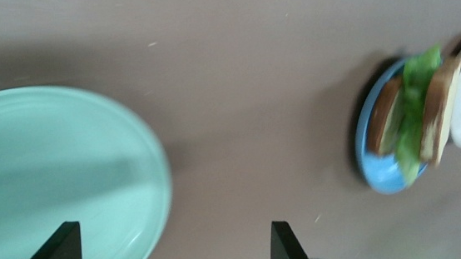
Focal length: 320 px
Q: so is the sandwich @ (418, 111) left of the tool tip or what
A: no
Q: so is the blue plate @ (379, 175) left of the tool tip or what
A: no
Q: Teleop check: in the wrist view, should I jog up or down to line up with the sandwich @ (418, 111), and how far?
A: up 4.0 cm
Q: What's the camera's distance to the sandwich @ (418, 111)?
A: 35.3 cm
Q: Does the TCP fall short of the blue plate @ (379, 175) after 12 cm along its heading?
A: yes
